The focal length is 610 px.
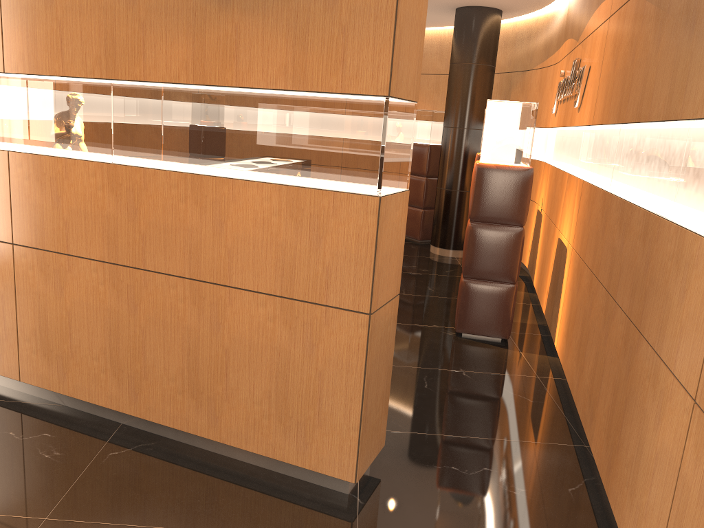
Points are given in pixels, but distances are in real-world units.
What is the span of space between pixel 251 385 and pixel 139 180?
3.75 feet

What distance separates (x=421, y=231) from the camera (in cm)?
940

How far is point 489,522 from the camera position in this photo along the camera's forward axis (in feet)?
9.20

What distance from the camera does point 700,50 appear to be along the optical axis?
2366 millimetres

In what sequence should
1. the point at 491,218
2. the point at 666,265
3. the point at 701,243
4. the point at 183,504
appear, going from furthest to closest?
the point at 491,218 → the point at 183,504 → the point at 666,265 → the point at 701,243

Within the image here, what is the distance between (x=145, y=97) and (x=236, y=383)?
1.44 metres

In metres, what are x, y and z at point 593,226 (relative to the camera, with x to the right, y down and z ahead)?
(1.58, -0.24, 3.98)

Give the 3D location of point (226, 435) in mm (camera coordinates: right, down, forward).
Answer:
(-634, 867, 3082)

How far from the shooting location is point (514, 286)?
511 centimetres

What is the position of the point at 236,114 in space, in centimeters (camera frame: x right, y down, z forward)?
(-52, -67, 273)

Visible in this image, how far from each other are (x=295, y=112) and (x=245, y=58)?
1.10 feet

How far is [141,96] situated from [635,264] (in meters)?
2.48

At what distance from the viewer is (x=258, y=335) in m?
2.90

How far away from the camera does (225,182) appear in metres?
2.81

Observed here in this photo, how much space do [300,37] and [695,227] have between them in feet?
5.59

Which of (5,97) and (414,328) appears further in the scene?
(414,328)

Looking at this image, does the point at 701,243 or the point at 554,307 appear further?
the point at 554,307

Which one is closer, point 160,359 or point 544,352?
point 160,359

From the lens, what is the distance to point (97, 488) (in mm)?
2829

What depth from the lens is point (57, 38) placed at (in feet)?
9.94

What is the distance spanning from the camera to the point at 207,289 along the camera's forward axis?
117 inches

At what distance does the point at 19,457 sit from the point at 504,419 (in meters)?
2.73

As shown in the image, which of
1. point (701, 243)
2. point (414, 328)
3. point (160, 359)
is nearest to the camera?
point (701, 243)
